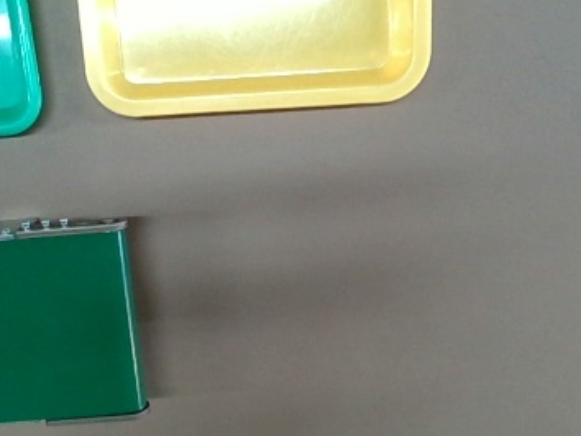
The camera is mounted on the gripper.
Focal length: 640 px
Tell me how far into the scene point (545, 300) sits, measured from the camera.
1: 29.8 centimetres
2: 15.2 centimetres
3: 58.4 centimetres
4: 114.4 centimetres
3
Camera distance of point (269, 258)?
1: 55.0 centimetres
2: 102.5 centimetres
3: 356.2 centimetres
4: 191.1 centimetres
1
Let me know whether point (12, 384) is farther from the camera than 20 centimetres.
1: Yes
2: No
1
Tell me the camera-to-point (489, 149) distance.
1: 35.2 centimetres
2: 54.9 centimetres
2
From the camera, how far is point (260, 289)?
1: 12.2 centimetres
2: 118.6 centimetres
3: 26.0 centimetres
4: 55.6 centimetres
4
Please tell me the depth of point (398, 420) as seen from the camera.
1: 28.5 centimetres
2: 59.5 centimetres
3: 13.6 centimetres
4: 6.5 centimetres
2
